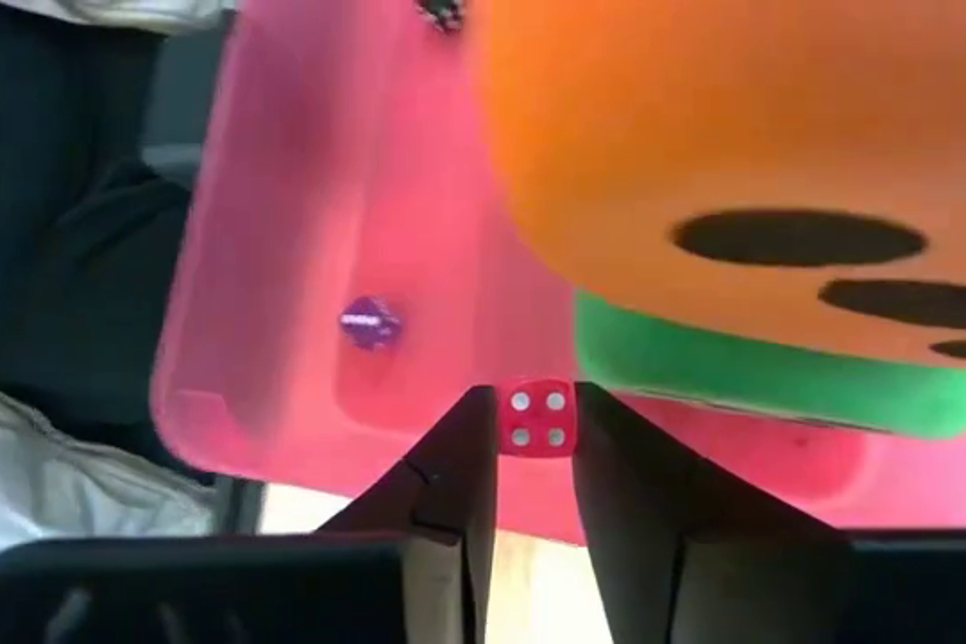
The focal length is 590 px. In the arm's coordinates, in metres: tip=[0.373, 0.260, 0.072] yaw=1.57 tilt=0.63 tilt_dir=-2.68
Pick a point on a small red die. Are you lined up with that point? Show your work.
Small red die: pixel (537, 421)
Where the gripper would land if it went straight down: (544, 418)
Offset right in the image ≈ 0.002 m
Offset up in the image ≈ -0.001 m
Image right, in the arm's axes = (cos(yaw), sin(yaw)) = (cos(1.57), sin(1.57)) = (0.001, 1.000)
Image up, in the arm's axes = (-sin(yaw), cos(yaw)) = (-1.000, 0.001)
Move = offset right × image right + offset up × image up = 0.002 × (0.001, 1.000) + (-0.001) × (-1.000, 0.001) = (0.001, 0.002) m
Target = tip + move = (0.373, 0.260) + (0.001, 0.002) = (0.374, 0.262) m
Length of the move = √(0.001² + 0.002²) = 0.002 m
Lined up (within 0.02 m)? 0.002 < 0.02, so yes
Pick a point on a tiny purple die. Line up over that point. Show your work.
Tiny purple die: pixel (369, 322)
Where the gripper would land if it went straight down: (544, 418)
Offset right in the image ≈ -0.073 m
Offset up in the image ≈ 0.034 m
Image right, in the arm's axes = (cos(yaw), sin(yaw)) = (cos(1.57), sin(1.57)) = (0.001, 1.000)
Image up, in the arm's axes = (-sin(yaw), cos(yaw)) = (-1.000, 0.001)
Move = offset right × image right + offset up × image up = -0.073 × (0.001, 1.000) + 0.034 × (-1.000, 0.001) = (-0.034, -0.073) m
Target = tip + move = (0.373, 0.260) + (-0.034, -0.073) = (0.339, 0.187) m
Length of the move = √((-0.034)² + (-0.073)²) = 0.081 m
Already lined up (within 0.02 m)? 0.081 ≥ 0.02, so no
